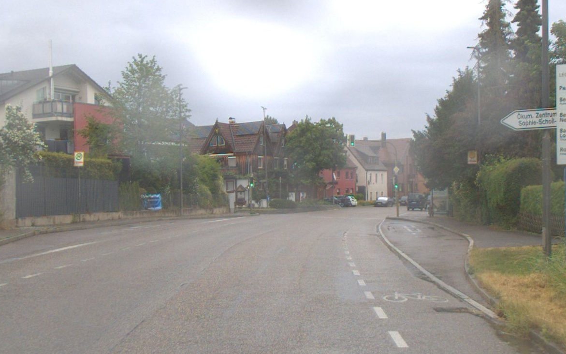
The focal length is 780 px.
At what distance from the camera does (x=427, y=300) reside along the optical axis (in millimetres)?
12005

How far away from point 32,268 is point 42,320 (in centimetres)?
727

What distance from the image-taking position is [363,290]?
13321 mm

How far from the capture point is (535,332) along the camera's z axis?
8.72m

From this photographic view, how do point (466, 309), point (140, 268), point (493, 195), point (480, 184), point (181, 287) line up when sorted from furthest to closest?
point (480, 184) → point (493, 195) → point (140, 268) → point (181, 287) → point (466, 309)

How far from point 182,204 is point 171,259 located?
33755 mm

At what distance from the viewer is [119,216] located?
44.0 meters

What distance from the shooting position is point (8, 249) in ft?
72.5

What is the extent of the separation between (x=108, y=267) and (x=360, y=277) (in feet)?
18.0

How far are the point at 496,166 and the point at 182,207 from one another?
24587mm

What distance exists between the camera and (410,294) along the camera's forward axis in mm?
12836

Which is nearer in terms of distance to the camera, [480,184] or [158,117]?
[480,184]

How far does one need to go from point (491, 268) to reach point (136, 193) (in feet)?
113

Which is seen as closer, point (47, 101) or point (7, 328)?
point (7, 328)

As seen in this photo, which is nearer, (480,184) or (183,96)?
(480,184)

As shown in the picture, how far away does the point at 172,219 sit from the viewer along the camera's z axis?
4745cm

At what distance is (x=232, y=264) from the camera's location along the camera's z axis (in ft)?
59.7

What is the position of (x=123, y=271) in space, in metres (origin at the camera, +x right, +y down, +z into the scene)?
(-3.32, 1.88, 16.33)

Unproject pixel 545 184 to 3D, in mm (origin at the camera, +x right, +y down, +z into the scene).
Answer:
(10169, 256, 29999)

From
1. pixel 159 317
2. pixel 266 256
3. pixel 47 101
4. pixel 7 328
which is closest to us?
pixel 7 328

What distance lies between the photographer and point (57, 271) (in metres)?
16.5

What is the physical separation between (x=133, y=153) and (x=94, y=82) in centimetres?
1616

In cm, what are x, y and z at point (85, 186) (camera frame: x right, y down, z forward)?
(-984, 48, 3911)
